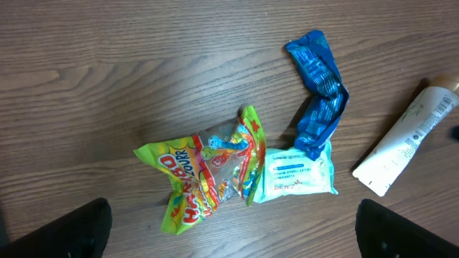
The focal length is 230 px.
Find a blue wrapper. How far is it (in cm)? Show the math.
Pixel: (310, 51)
Edges: (313, 31), (324, 146)
Size in the image = √((324 − 313)² + (146 − 31)²) = 116 px
Real size ≈ 16.5 cm
Depth = focal length × real size / size in the image = 230 × 16.5 / 116 = 32.7 cm
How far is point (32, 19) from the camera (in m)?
0.275
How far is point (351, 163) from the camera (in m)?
0.385
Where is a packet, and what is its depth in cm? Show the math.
Pixel: (297, 175)
Edges: (290, 148), (295, 193)
Size in the image = √((295 − 290)² + (193 − 148)²) = 45 px
Real size ≈ 6.5 cm
Depth = focal length × real size / size in the image = 230 × 6.5 / 45 = 33.2 cm
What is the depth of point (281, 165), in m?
0.326
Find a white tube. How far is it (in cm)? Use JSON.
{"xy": [378, 170], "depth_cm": 37.1}
